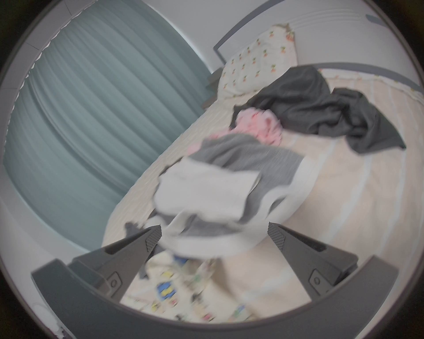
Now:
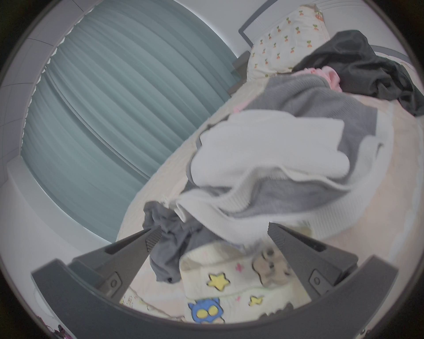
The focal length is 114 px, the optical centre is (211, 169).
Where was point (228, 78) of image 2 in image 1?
[203, 93]
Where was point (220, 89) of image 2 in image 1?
[194, 104]
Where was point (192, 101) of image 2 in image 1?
[167, 116]
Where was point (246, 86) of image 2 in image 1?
[215, 106]
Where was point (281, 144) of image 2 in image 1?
[200, 196]
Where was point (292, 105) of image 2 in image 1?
[220, 160]
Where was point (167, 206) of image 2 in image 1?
[139, 227]
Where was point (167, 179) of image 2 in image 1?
[142, 196]
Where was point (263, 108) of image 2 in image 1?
[199, 161]
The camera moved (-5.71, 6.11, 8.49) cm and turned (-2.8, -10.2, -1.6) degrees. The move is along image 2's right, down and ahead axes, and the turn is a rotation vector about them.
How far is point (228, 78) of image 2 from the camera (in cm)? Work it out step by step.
In image 1: (203, 93)
Lens distortion: too large to triangulate
Estimated depth ≈ 110.7 cm
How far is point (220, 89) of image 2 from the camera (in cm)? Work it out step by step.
In image 1: (194, 104)
Lens distortion: too large to triangulate
Estimated depth ≈ 111.5 cm
